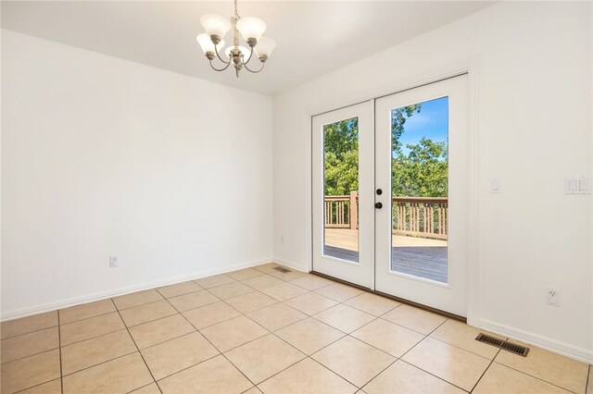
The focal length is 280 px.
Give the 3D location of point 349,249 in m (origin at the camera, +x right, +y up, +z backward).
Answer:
(0.66, -0.65, -3.50)

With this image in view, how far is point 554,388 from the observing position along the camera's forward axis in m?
1.65

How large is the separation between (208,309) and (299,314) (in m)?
0.92

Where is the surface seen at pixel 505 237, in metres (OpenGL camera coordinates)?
(1.66, -0.32, -2.23)

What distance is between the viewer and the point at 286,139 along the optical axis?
4262mm

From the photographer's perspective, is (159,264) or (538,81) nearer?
(538,81)

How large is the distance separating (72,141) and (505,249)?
412 cm

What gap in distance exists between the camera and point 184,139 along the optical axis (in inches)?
143

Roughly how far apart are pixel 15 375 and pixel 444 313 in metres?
3.26

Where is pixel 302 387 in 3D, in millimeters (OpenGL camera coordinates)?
(36, -1140, -1682)

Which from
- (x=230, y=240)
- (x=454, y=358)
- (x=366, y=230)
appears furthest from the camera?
(x=230, y=240)

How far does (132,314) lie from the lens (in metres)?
2.68

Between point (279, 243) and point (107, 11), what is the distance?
3366 millimetres

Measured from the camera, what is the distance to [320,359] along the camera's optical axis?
6.42ft

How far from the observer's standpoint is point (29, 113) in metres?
2.66

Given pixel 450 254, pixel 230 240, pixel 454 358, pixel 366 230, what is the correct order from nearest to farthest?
pixel 454 358, pixel 450 254, pixel 366 230, pixel 230 240

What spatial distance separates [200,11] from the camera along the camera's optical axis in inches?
91.7

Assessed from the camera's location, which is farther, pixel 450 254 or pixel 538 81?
pixel 450 254

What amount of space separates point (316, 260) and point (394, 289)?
47.3 inches

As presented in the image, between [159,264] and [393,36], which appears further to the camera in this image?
[159,264]

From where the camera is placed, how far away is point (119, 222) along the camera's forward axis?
3154 millimetres

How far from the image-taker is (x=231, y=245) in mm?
4086

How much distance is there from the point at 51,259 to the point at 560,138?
14.7ft
